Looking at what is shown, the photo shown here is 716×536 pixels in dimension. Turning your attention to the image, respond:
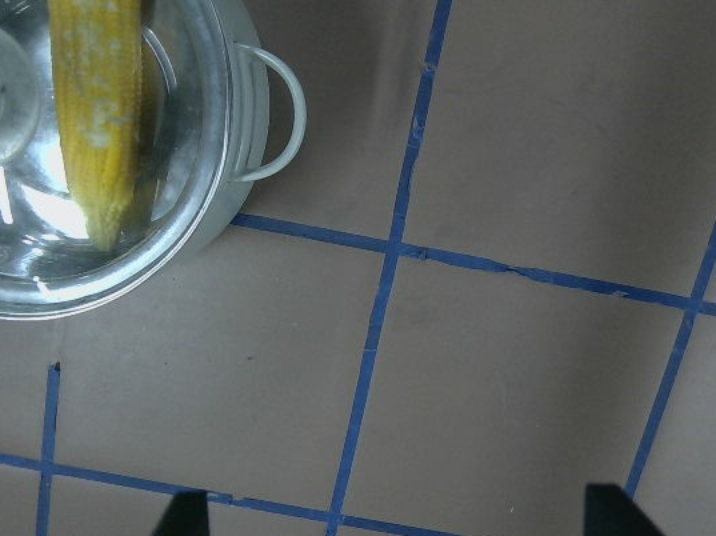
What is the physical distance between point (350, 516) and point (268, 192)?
27.9 cm

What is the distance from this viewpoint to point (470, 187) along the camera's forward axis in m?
0.461

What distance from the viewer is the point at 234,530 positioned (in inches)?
20.57

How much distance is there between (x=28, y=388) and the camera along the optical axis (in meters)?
0.493

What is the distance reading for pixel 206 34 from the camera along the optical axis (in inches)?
12.19

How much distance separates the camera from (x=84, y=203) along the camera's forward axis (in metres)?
0.377

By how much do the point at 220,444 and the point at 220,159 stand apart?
0.274 metres

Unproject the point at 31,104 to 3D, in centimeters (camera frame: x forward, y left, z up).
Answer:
(28.8, 15.3, 7.6)

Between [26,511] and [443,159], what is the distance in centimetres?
45.3

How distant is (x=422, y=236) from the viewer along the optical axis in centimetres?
46.9

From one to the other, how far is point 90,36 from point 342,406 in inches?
12.46

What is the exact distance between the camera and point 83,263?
14.13 inches

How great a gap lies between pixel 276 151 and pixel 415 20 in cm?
13.3

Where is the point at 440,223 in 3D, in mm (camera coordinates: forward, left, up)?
(467, -62, 33)

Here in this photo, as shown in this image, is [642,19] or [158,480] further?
[158,480]

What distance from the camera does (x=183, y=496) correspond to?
140 mm

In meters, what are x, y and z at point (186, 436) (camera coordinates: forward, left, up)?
(0.504, 0.141, -0.138)

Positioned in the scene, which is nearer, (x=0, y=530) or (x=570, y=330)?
(x=570, y=330)

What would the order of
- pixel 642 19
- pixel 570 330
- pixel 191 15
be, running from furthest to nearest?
pixel 570 330 → pixel 642 19 → pixel 191 15

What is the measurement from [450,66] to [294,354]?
24.5 cm

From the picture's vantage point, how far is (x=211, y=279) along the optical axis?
475 mm

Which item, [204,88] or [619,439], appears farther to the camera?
[619,439]

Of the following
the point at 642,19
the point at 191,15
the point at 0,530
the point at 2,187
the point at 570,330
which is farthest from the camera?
the point at 0,530
